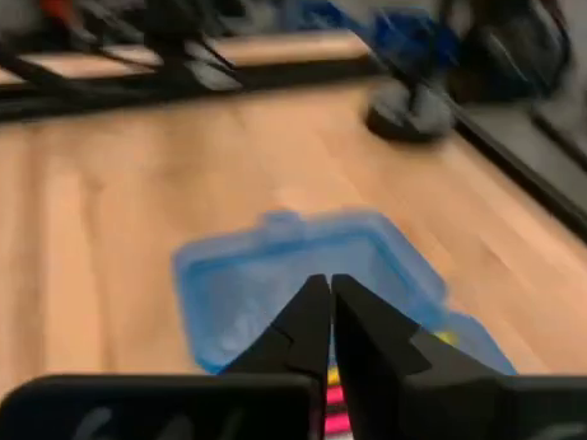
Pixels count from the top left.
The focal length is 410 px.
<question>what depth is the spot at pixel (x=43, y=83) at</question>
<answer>I'd estimate 50.7 cm.</answer>
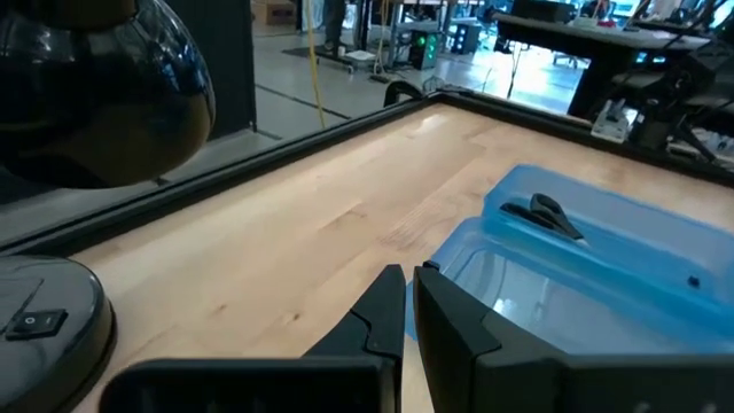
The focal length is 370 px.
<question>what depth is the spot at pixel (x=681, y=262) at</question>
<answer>I'd estimate 36.0 cm.</answer>
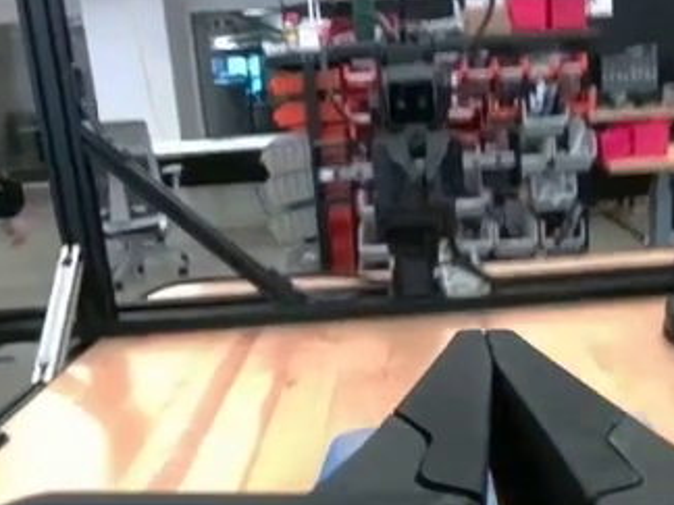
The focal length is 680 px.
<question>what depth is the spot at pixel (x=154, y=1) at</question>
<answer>I'd estimate 457.0 cm.</answer>
